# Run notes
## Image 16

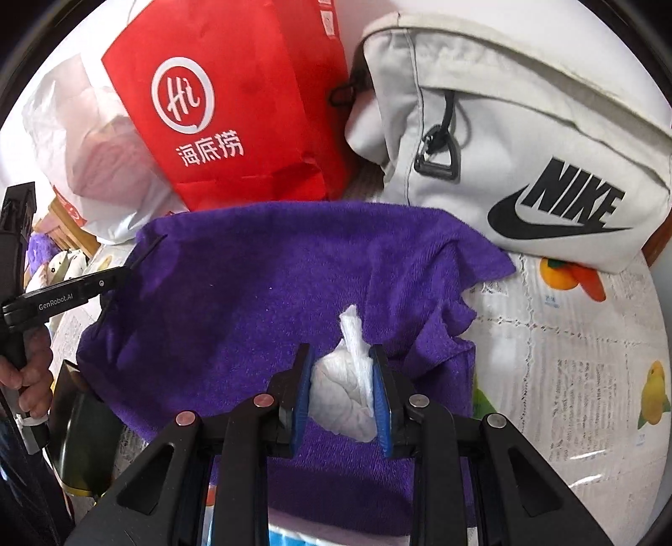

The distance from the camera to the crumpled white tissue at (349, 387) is 4.3 in.
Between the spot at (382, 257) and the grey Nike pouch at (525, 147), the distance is 5.3 in.
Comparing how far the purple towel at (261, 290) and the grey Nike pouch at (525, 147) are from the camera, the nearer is the grey Nike pouch.
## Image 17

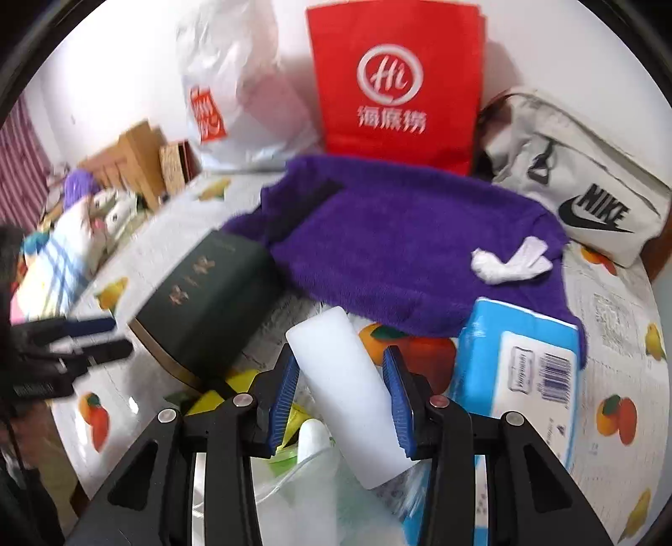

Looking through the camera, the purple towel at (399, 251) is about 10.1 in away.
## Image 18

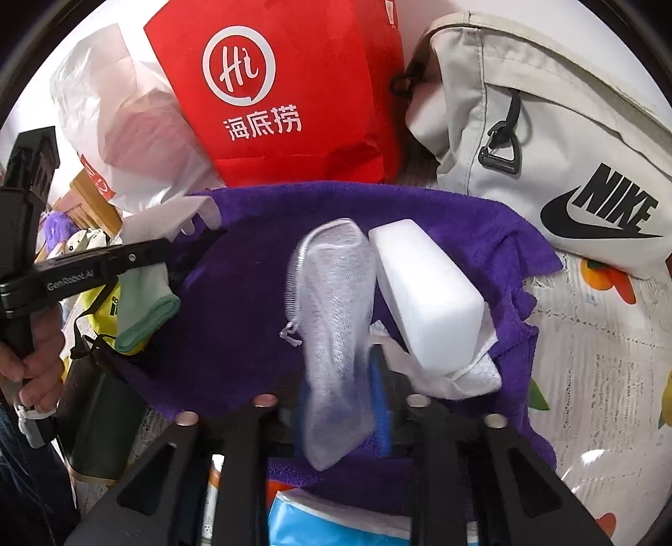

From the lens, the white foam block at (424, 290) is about 4.1 in away.
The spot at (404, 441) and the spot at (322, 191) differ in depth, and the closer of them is the spot at (404, 441).
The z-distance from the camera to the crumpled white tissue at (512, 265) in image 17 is 8.2 in.
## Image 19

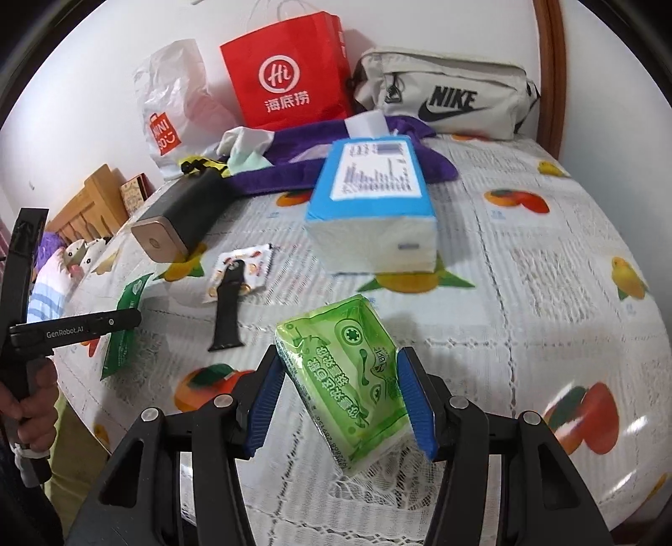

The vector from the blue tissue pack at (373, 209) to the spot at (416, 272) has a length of 2.5 in.
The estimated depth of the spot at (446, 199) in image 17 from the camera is 12.0 in.
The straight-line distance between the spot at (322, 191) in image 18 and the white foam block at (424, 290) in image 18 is 5.7 in.
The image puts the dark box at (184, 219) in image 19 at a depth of 9.8 in.
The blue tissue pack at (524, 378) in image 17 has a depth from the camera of 4.5 in.
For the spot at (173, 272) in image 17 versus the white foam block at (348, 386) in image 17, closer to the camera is the white foam block at (348, 386) in image 17.
